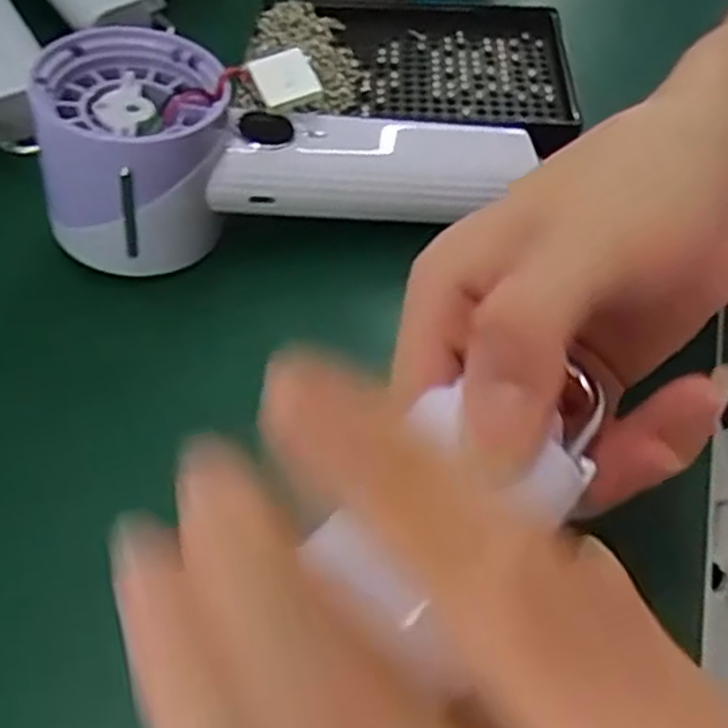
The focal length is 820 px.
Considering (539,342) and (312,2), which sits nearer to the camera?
(539,342)

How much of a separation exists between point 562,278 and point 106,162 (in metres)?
0.15

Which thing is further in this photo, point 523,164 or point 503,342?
point 523,164

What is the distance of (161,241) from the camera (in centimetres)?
28.1

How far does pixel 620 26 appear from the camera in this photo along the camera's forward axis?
47.2cm

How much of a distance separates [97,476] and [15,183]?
0.12m

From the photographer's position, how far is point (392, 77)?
35.5cm

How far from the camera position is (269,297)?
304 millimetres

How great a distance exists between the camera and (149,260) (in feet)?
0.93

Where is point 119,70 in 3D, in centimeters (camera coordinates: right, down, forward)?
(-8.5, -10.2, 28.3)

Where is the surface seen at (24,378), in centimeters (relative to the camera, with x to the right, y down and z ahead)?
(-11.5, 0.5, 27.9)

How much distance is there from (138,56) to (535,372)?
0.20m

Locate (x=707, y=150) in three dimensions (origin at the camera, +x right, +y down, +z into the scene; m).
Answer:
(0.082, -0.051, 0.196)

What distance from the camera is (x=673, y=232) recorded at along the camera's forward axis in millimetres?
181

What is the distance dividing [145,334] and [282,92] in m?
0.10

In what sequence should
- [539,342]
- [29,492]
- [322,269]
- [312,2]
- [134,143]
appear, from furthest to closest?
[312,2]
[322,269]
[29,492]
[134,143]
[539,342]

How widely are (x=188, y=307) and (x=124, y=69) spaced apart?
8.5 cm

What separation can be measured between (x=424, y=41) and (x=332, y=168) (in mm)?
124

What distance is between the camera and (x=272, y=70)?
0.927 feet

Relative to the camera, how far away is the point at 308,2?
0.37 m

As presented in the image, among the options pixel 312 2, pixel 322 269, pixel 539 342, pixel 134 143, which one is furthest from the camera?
pixel 312 2

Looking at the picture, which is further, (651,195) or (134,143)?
(134,143)

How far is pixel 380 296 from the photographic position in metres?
0.31
